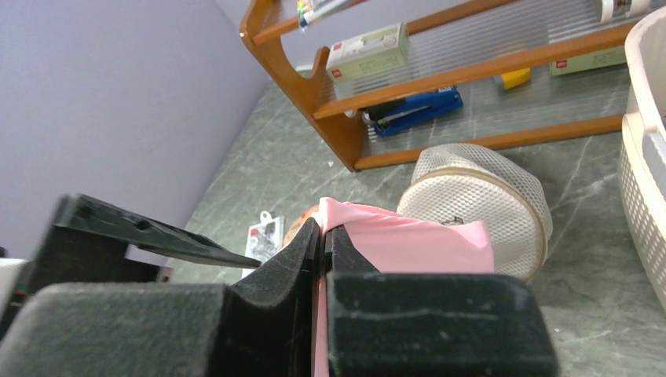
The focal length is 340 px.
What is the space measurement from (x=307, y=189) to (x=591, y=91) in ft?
1.550

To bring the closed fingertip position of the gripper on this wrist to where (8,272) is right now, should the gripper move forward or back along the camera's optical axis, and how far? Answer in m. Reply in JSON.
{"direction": "forward", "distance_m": 0.043}

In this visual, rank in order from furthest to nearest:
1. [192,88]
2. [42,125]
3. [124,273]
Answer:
[192,88]
[42,125]
[124,273]

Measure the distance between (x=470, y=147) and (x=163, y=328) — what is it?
1.366 feet

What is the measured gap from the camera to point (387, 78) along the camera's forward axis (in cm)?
46.4

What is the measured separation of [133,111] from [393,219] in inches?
27.87

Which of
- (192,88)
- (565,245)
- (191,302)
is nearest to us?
(191,302)

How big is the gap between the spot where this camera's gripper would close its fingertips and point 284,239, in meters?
0.467

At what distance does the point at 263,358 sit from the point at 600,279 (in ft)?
1.439

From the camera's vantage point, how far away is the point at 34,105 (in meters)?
0.558

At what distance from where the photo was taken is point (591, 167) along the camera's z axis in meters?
0.427

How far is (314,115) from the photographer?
1.603 feet

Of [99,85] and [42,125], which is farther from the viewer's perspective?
[99,85]

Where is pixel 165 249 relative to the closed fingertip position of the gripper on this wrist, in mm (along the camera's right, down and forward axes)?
(-110, 23, 76)

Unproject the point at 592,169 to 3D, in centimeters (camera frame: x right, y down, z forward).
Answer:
(32.0, -2.2, 42.6)

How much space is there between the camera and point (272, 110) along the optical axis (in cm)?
85.0

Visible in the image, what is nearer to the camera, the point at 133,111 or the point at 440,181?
the point at 440,181

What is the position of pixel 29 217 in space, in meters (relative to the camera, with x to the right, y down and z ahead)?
(-0.517, 0.052, 0.562)

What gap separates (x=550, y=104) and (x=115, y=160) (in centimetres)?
77.2

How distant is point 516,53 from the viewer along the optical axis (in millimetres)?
381

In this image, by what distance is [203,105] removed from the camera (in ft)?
2.653

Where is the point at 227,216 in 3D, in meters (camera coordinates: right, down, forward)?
(-0.236, 0.062, 0.719)

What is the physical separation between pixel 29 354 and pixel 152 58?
81.7 cm

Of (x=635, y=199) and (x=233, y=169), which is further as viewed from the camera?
(x=233, y=169)

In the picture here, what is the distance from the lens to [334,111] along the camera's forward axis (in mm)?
476

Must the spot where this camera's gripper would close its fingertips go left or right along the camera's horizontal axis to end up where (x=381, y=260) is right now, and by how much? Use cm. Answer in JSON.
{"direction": "right", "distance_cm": 2.4}

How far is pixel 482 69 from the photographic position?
1.278 feet
